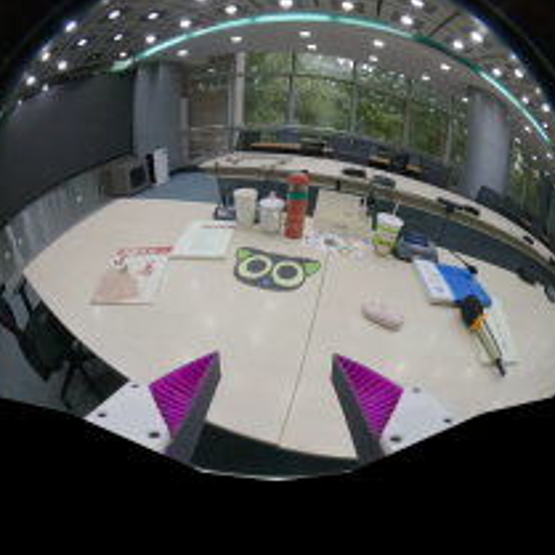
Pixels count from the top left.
Which of the mat located at (x=274, y=272) and the red can located at (x=296, y=213) is at the greater distance from the camera?
My answer is the red can.

Which of the small pale mouse located at (x=383, y=314) and the surface at (x=104, y=144) is at the greater distance from the camera?
My answer is the surface at (x=104, y=144).

Which of the surface at (x=258, y=258) and the wide pale table located at (x=165, y=333) is at the greater distance from the camera?
My answer is the surface at (x=258, y=258).

